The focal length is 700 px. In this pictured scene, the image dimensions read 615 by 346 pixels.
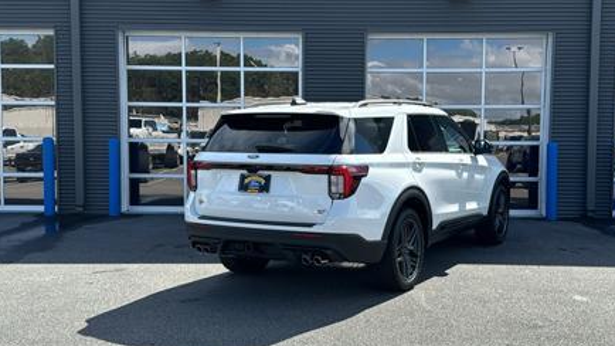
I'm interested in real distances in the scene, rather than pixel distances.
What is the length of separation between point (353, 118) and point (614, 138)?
7.25 m

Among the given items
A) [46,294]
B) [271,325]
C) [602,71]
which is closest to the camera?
[271,325]

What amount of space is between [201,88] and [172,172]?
1562 millimetres

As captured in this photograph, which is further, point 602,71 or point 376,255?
point 602,71

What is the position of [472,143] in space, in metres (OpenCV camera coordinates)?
(2.03, -0.36, 8.55)

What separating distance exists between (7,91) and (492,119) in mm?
8522

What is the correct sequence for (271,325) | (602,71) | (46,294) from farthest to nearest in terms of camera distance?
(602,71) > (46,294) > (271,325)

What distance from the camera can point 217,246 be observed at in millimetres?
6426

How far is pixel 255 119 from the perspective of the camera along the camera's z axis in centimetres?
657

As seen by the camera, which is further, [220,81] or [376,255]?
[220,81]

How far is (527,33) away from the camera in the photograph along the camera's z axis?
39.3ft

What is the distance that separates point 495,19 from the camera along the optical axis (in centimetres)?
1194

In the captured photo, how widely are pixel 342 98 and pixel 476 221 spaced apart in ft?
14.2

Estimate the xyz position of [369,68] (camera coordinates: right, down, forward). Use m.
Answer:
(1.08, -1.82, 12.25)

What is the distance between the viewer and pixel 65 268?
7.97 meters

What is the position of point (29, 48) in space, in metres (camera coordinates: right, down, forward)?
(-4.88, -2.17, 12.56)

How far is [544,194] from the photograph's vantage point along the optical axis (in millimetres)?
11763

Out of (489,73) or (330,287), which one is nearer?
(330,287)

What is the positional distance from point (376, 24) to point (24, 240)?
21.4ft

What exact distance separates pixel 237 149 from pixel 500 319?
2.76 meters

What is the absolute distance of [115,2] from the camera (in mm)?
12262

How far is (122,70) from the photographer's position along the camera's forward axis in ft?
40.6

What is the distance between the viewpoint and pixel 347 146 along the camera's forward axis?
6.15 meters
